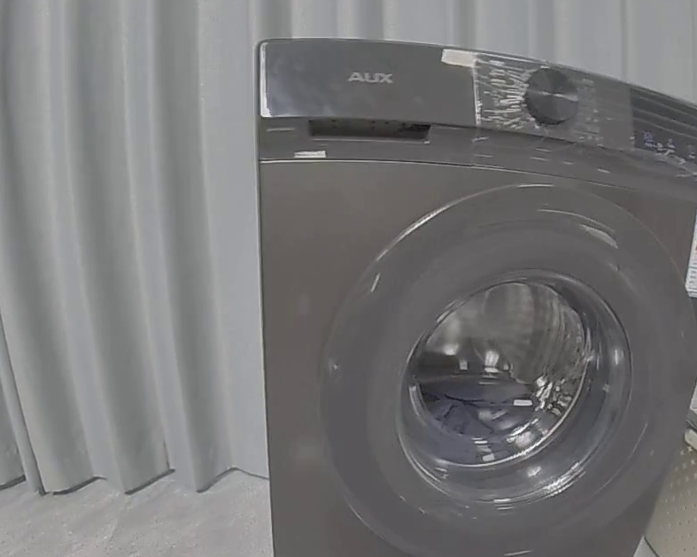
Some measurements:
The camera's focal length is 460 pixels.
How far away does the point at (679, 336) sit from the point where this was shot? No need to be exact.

55 cm

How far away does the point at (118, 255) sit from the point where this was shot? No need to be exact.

98 cm

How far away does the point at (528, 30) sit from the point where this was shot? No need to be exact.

98 cm

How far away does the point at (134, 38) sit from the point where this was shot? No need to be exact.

88 cm

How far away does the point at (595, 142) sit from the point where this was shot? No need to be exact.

49 cm

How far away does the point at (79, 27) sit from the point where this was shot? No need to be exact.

87 cm

